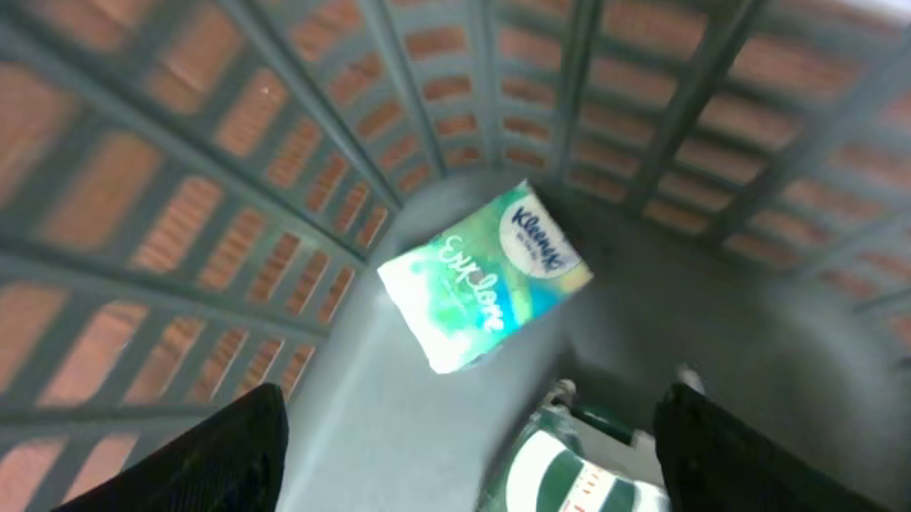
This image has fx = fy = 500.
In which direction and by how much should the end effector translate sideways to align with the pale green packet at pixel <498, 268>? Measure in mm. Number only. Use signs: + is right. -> +13
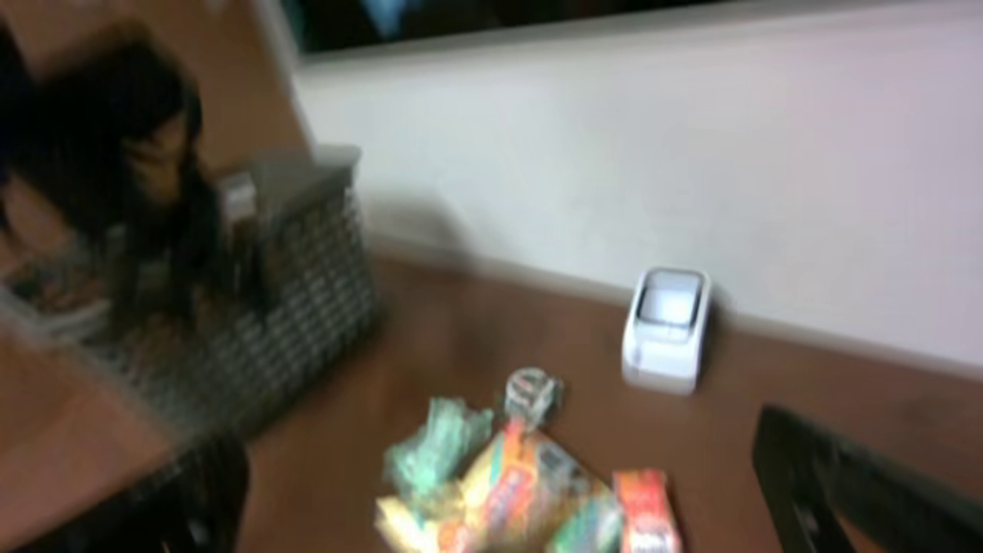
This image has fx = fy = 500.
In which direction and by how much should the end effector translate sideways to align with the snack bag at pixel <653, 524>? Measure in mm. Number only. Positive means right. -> +145
